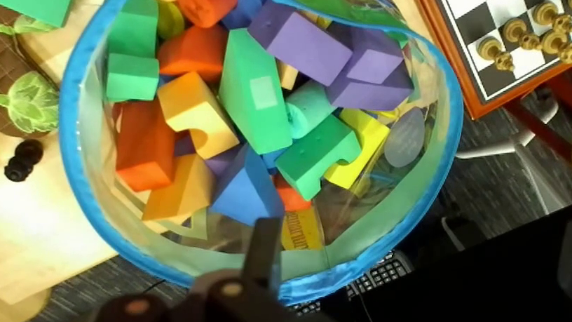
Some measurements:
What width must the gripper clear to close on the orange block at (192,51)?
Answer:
Something like 50 mm.
